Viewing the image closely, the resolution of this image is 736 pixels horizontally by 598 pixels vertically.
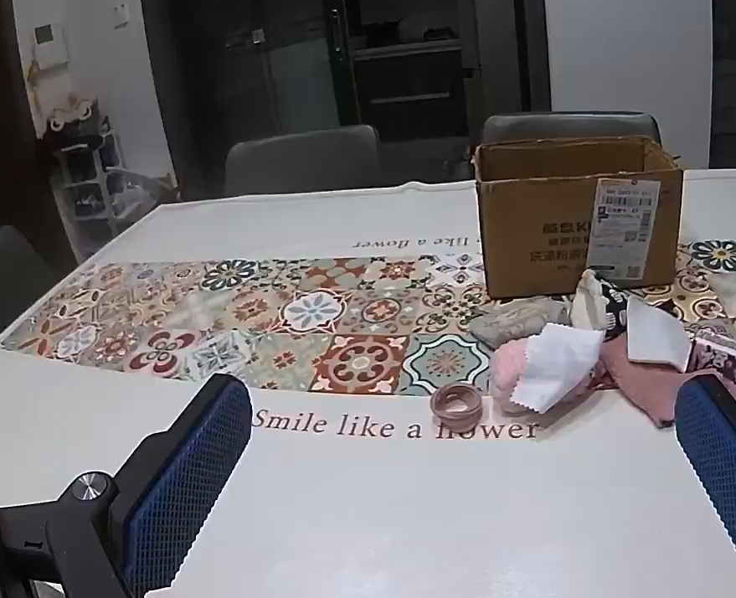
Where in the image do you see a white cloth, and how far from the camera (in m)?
(558, 363), 0.415 m

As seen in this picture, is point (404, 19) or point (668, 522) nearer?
point (668, 522)

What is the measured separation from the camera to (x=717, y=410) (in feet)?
0.277

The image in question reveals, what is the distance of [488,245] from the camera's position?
0.564 meters

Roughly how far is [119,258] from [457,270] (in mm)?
669

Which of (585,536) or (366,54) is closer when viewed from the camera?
(585,536)

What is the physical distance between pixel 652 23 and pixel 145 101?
2008 mm

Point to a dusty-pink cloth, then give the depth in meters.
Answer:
(637, 379), 0.418 meters

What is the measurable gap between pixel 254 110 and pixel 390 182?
120.2 centimetres

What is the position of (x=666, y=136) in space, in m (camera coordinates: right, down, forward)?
(1.026, -0.551, 1.507)

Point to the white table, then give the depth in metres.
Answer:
(386, 543), 0.362 metres

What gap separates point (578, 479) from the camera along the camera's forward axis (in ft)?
1.207

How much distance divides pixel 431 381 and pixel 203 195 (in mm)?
1987

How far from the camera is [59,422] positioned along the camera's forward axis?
0.536 meters

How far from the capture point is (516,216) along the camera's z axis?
536 millimetres

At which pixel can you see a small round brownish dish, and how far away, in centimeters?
(457, 402), 47.2 centimeters

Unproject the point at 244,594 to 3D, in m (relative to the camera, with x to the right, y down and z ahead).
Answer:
(-0.102, 0.223, 0.338)

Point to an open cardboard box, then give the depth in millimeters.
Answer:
(579,220), 524 millimeters

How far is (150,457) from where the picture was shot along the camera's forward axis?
0.088m

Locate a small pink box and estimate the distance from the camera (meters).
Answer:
(729,363), 0.364 meters

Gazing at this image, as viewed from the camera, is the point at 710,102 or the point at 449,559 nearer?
the point at 449,559

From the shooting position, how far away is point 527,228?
0.542 m

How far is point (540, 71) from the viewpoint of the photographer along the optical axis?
152.1 cm
